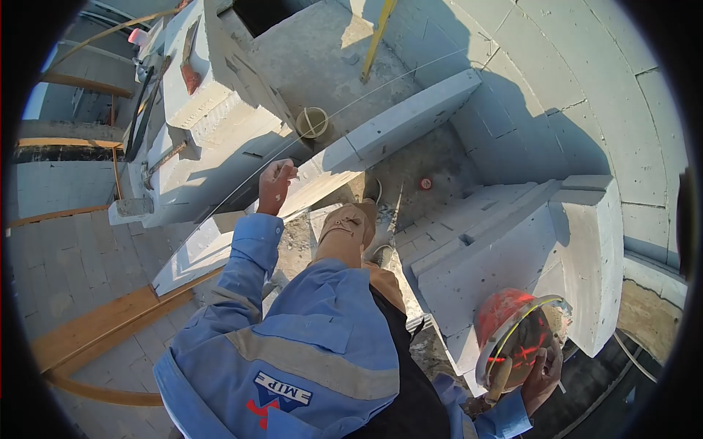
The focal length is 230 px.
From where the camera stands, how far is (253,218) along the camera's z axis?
1.463ft

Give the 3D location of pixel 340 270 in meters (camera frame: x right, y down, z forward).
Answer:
(-0.026, 0.119, 0.570)

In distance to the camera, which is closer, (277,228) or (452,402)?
(452,402)

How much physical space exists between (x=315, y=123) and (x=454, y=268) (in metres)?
0.967

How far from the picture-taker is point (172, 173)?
54.1 cm

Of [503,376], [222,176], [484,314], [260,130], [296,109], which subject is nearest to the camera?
[503,376]

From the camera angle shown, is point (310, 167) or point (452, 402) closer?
point (452, 402)

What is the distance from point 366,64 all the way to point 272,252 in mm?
1184

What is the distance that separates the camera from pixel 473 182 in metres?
1.204

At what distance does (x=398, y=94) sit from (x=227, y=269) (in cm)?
134.2

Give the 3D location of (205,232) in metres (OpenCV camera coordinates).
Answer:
(-0.479, 0.029, 0.635)

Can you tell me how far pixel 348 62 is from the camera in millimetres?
1222

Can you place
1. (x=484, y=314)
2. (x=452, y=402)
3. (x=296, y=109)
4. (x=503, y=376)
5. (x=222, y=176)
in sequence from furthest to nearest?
1. (x=296, y=109)
2. (x=222, y=176)
3. (x=484, y=314)
4. (x=503, y=376)
5. (x=452, y=402)

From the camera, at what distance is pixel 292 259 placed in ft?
4.672

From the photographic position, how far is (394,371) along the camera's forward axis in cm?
21.2

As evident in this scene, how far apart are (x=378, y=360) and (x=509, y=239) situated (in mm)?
463

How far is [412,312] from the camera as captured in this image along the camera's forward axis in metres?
1.366

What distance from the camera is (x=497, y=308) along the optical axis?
419 mm

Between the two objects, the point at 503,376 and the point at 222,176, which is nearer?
the point at 503,376

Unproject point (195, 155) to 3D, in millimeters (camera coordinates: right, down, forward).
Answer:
(-526, -232, 608)

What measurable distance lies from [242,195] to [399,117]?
94.8cm

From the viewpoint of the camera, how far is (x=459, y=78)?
645mm

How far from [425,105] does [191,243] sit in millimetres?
969
